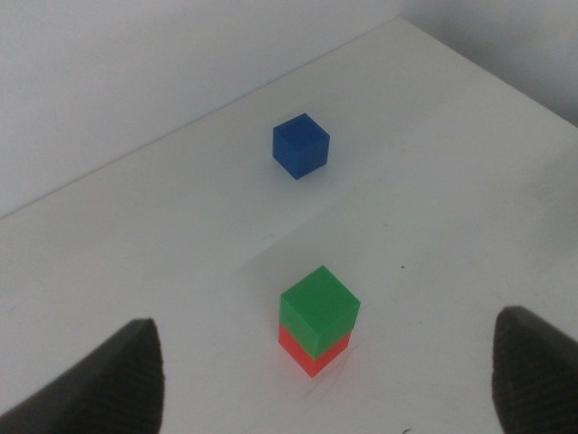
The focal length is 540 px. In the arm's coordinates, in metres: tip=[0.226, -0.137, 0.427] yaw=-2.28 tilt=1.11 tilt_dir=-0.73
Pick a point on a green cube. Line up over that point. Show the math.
Green cube: pixel (319, 305)
Spot straight below the gripper: below the picture
Error right in the picture: about 0.010 m
Error up in the picture: about 0.205 m
Picture right, in the arm's axes = (cos(yaw), sin(yaw)) = (cos(-2.28), sin(-2.28)) = (-0.651, -0.759)
Picture up, in the arm's axes = (-sin(yaw), cos(yaw)) = (0.759, -0.651)
Move = error right * picture right + error up * picture up = 0.010 * (-0.651, -0.759) + 0.205 * (0.759, -0.651) = (0.149, -0.141) m
Goal = tip + move = (0.226, -0.137) + (0.149, -0.141) = (0.375, -0.278) m
Length of the move = sqrt(0.149^2 + (-0.141)^2) = 0.205 m
Lined up before moving (within 0.02 m)? 0.205 >= 0.02, so no
